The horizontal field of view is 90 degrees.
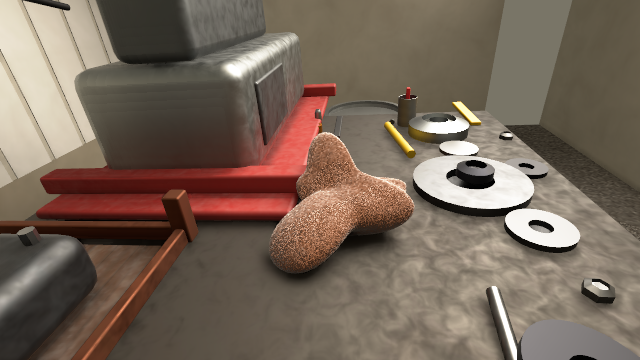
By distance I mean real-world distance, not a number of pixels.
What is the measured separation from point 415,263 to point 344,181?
1.157 feet

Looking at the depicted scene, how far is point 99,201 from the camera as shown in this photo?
4.252 feet

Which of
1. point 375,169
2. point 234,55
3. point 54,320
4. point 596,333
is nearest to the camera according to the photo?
point 596,333

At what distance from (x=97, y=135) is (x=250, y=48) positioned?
744mm

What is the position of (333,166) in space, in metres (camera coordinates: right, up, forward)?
(0.048, 0.048, 1.152)

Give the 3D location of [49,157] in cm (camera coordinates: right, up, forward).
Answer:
(-206.8, 17.2, 245.7)

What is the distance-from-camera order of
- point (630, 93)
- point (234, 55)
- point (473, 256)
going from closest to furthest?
1. point (473, 256)
2. point (234, 55)
3. point (630, 93)

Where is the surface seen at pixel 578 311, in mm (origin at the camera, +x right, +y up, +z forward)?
(619, -315, 769)

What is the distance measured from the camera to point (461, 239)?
1023 mm

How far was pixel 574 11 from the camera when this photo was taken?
3.28m

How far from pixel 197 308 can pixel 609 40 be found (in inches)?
150.31

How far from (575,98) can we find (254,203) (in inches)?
143.33

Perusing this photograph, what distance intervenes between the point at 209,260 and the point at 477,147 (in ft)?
4.35

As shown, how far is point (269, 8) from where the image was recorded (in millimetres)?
3545

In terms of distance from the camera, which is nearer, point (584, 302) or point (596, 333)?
point (596, 333)

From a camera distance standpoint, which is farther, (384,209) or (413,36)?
(413,36)

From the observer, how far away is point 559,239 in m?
0.96

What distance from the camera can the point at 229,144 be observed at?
125.1cm

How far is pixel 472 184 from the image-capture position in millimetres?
1313

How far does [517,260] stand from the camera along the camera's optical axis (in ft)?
3.04

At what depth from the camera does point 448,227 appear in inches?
42.55

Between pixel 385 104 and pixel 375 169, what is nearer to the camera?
pixel 375 169

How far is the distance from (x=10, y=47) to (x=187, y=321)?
2.57 metres
